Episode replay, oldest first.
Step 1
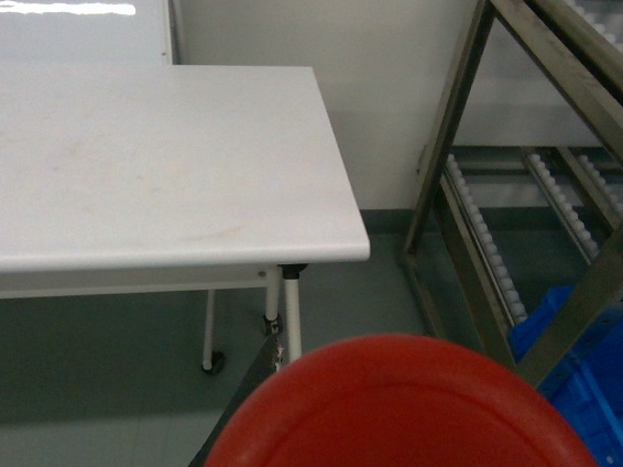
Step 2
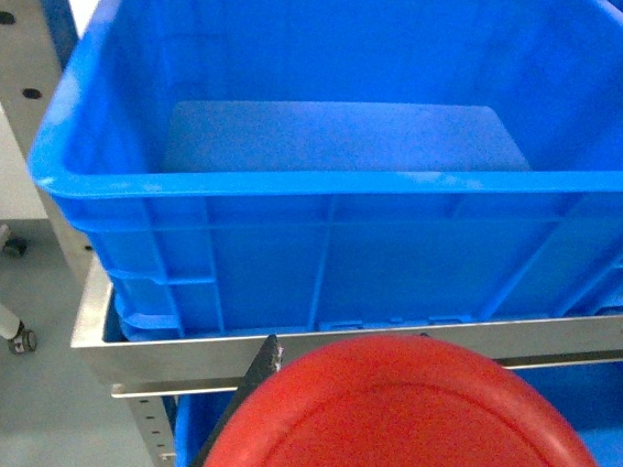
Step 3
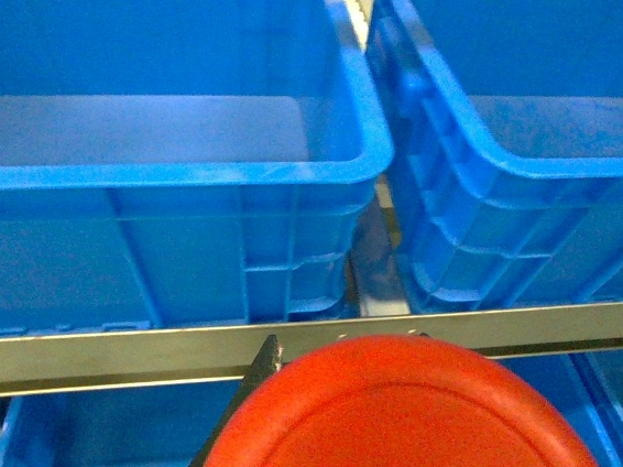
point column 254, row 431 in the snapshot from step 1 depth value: 69 millimetres
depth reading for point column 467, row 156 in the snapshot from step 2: 509 millimetres
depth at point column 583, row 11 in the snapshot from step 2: 427 millimetres
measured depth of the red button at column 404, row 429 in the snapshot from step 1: 62 millimetres
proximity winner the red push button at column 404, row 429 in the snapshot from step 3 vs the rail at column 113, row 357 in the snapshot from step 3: the red push button
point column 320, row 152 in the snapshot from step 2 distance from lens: 488 millimetres
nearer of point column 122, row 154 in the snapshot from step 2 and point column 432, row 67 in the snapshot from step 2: point column 122, row 154 in the snapshot from step 2
